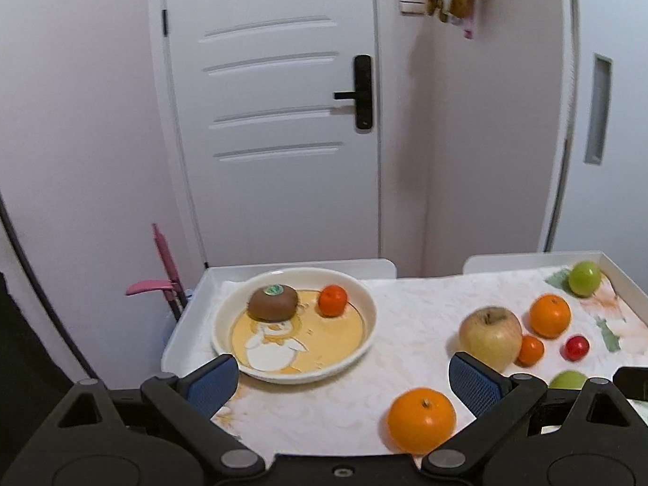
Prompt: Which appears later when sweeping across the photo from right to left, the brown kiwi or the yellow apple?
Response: the brown kiwi

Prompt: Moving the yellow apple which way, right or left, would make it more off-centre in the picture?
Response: right

